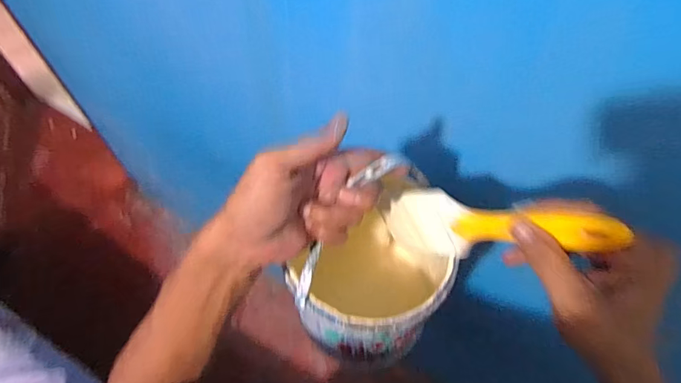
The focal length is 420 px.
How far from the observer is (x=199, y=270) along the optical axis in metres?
0.324

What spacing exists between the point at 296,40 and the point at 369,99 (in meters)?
0.122

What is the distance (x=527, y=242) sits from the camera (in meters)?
0.280

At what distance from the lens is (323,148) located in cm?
28.6

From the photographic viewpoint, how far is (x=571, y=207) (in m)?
0.274

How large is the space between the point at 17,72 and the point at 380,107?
7.133 feet

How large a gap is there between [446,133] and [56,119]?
6.733 feet

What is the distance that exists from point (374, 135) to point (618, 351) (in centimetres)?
38.4

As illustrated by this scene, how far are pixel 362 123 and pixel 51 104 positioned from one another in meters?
2.015

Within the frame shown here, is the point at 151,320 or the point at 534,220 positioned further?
the point at 151,320

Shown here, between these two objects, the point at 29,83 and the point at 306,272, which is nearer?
the point at 306,272

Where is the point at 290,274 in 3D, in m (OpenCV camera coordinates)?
(-0.049, 0.081, 0.407)

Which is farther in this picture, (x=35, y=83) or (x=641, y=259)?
(x=35, y=83)

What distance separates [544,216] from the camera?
28.1 centimetres

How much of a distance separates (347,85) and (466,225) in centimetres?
29.3

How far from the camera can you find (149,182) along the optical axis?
1.554m

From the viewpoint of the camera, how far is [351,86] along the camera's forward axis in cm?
55.1

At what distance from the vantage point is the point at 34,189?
167.0 centimetres

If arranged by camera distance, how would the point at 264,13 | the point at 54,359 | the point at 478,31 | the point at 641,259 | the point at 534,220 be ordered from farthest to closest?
the point at 54,359 > the point at 264,13 > the point at 478,31 > the point at 534,220 > the point at 641,259

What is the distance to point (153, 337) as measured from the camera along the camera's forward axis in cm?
35.2

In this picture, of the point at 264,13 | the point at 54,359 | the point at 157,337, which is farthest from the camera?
the point at 54,359

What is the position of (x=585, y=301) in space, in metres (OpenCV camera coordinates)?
(0.153, 0.068, 0.262)

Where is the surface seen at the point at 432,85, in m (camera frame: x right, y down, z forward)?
(0.110, -0.127, 0.502)
